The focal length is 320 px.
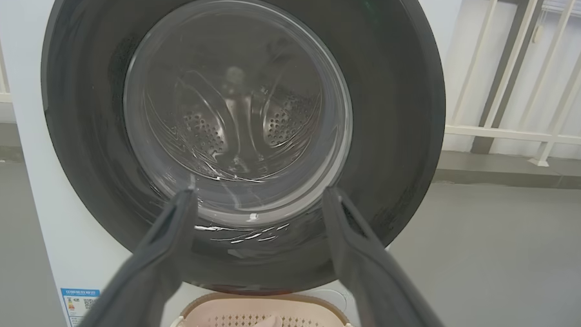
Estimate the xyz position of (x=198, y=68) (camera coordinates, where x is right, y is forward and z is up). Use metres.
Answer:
(-0.127, 0.423, 0.132)

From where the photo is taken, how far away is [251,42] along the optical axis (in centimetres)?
40.5

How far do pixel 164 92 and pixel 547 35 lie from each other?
177.9 centimetres

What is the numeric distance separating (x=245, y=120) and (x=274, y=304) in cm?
33.5

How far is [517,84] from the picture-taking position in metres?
1.57

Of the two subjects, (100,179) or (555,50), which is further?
(555,50)

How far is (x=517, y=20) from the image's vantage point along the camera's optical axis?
1.43 meters

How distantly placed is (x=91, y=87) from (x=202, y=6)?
0.564 ft

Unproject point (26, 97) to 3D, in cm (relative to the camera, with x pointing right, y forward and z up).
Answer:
(-34.3, 37.5, 8.5)

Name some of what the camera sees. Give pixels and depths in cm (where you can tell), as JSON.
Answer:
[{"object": "door", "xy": [258, 193], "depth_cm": 49.6}, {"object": "glass", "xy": [245, 111]}]

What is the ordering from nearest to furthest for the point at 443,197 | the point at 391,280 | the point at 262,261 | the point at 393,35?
1. the point at 391,280
2. the point at 393,35
3. the point at 262,261
4. the point at 443,197

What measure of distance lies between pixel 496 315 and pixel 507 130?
120.7cm

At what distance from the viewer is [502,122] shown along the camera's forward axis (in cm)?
166.6

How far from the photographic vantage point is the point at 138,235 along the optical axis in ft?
1.48

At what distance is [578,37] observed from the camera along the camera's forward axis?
1457 millimetres

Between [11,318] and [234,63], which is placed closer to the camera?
[234,63]

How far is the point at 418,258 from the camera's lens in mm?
950

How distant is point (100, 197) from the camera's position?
422mm
